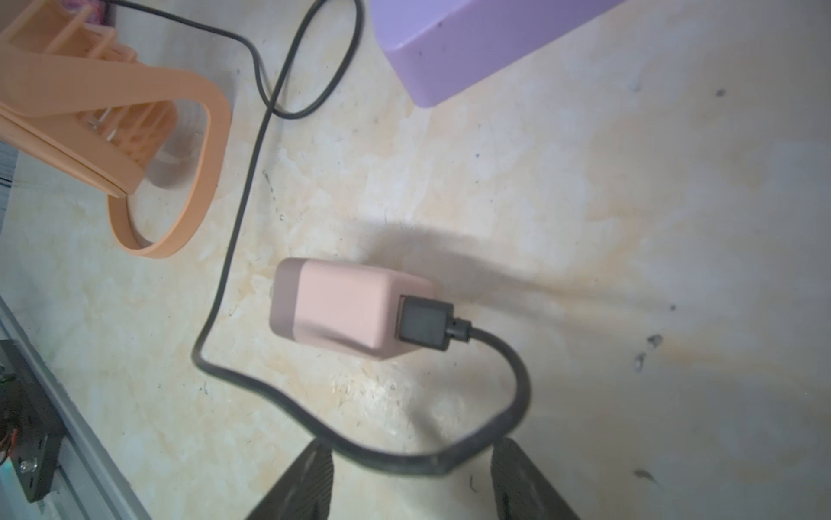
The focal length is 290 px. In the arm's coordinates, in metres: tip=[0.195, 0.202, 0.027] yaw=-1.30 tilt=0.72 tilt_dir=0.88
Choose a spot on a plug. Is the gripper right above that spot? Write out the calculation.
Plug: pixel (346, 311)
Spot straight below the gripper: (430, 422)
Gap right in the image ≈ -0.010 m
Gap up in the image ≈ 0.039 m
Image right, in the arm's axes = (cos(yaw), sin(yaw)) = (cos(-1.30), sin(-1.30)) = (0.267, -0.964)
Image up, in the arm's axes = (-sin(yaw), cos(yaw)) = (0.964, 0.267)
Move = gap right × image right + gap up × image up = -0.010 × (0.267, -0.964) + 0.039 × (0.964, 0.267) = (0.035, 0.020) m
New position = tip + move = (0.195, 0.202) + (0.035, 0.020) = (0.230, 0.222) m
Length of the move = √(0.035² + 0.020²) = 0.040 m
Lined up (within 0.02 m)? 0.040 ≥ 0.02, so no
